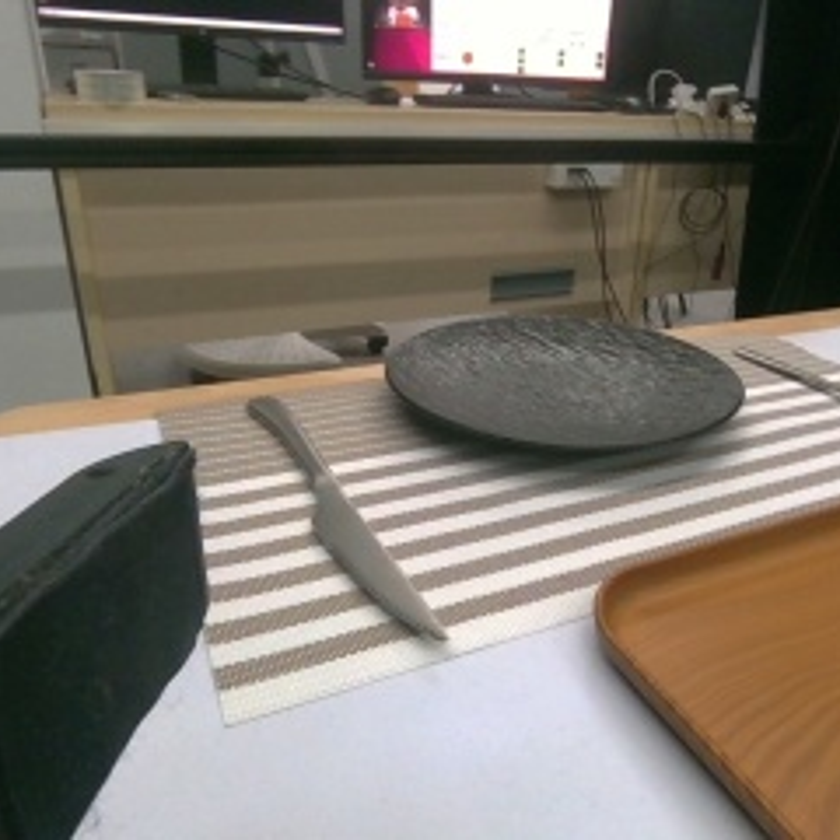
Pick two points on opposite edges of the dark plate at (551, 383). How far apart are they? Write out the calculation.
Actual span ≈ 20.0 cm
Opposite edges: (386, 369), (741, 399)
Span in the image = sqrt((741 - 386)^2 + (399 - 369)^2) = 356 px
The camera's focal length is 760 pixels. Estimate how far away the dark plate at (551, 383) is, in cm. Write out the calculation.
Distance = focal length * actual span / span in the image = 760 * 20.0 / 356 = 42.7 cm
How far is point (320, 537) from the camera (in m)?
0.312
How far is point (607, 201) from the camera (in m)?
1.690
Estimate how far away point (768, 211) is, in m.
1.561
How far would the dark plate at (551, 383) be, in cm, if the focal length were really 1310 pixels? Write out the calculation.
Distance = focal length * actual span / span in the image = 1310 * 20.0 / 356 = 73.6 cm
